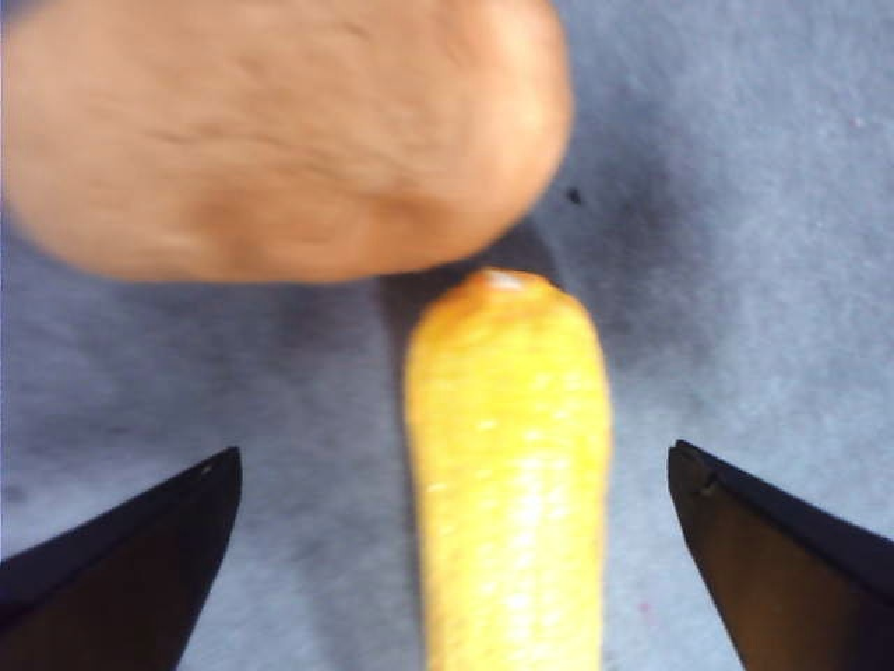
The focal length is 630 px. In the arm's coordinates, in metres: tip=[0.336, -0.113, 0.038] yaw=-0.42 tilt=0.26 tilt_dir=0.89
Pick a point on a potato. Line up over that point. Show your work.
Potato: at (281, 133)
Going straight down, the gripper lands at: (457, 464)
Gap right in the picture ≈ -0.027 m
Gap up in the picture ≈ 0.061 m
Picture right, in the arm's axes = (cos(yaw), sin(yaw)) = (cos(-0.42), sin(-0.42)) = (0.913, -0.408)
Picture up, in the arm's axes = (-sin(yaw), cos(yaw)) = (0.408, 0.913)
Move = gap right · picture right + gap up · picture up = -0.027 · (0.913, -0.408) + 0.061 · (0.408, 0.913) = (0.000, 0.067) m
Goal = tip + move = (0.336, -0.113) + (0.000, 0.067) = (0.336, -0.046) m
Distance to move = √(0.000² + 0.067²) = 0.067 m
Lined up to begin with (within 0.02 m)? 0.067 ≥ 0.02, so no
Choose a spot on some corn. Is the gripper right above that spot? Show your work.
Corn: at (510, 477)
Going straight down, the gripper lands at: (457, 464)
Gap right in the picture ≈ 0.009 m
Gap up in the picture ≈ 0.002 m
Picture right, in the arm's axes = (cos(yaw), sin(yaw)) = (cos(-0.42), sin(-0.42)) = (0.913, -0.408)
Picture up, in the arm's axes = (-sin(yaw), cos(yaw)) = (0.408, 0.913)
Move = gap right · picture right + gap up · picture up = 0.009 · (0.913, -0.408) + 0.002 · (0.408, 0.913) = (0.009, -0.002) m
Goal = tip + move = (0.336, -0.113) + (0.009, -0.002) = (0.345, -0.115) m
Distance to move = √(0.009² + (-0.002)²) = 0.009 m
Lined up (within 0.02 m)? 0.009 < 0.02, so yes
